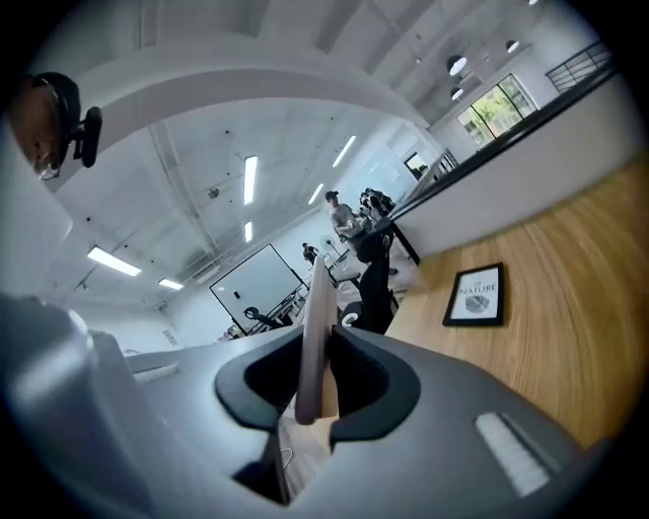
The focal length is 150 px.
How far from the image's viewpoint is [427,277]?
537 mm

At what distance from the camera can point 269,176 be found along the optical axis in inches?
157.97

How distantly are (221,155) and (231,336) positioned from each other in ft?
10.55

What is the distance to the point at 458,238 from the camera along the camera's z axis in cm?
50.6

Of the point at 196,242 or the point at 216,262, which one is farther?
the point at 216,262

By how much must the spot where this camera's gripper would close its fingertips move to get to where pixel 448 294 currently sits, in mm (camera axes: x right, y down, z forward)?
(392, 65, 280)

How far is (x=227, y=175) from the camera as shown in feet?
9.46

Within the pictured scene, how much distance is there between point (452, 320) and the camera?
301 mm

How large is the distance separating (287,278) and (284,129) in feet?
10.99

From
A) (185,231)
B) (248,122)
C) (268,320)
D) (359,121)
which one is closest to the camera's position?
(268,320)

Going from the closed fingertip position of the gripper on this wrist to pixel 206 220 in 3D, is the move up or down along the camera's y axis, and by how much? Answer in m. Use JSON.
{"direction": "up", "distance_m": 0.996}

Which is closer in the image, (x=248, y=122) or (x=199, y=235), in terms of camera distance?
(x=248, y=122)

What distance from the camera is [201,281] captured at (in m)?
4.26

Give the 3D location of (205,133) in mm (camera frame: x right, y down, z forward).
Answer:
(-1917, -1997, 1698)

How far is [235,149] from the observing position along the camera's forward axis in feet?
8.09

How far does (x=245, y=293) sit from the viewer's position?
2163mm

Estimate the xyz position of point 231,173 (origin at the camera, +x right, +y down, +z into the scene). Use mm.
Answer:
(-2082, -1871, 2924)

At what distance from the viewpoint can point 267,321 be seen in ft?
5.57

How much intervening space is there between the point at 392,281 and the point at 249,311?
2.11 metres

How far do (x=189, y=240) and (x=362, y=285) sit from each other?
14.902ft

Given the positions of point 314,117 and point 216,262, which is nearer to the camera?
point 314,117

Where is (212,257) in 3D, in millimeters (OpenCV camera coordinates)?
(-3717, 63, 4470)

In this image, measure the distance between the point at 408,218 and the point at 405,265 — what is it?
2.03 metres

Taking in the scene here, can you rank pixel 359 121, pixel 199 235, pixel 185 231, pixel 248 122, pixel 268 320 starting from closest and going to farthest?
1. pixel 268 320
2. pixel 248 122
3. pixel 185 231
4. pixel 199 235
5. pixel 359 121

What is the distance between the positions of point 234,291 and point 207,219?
263.0 cm

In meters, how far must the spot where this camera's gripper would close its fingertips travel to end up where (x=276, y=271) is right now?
2.49

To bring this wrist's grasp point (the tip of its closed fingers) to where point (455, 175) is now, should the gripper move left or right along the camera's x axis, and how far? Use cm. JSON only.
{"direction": "right", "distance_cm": 48.4}
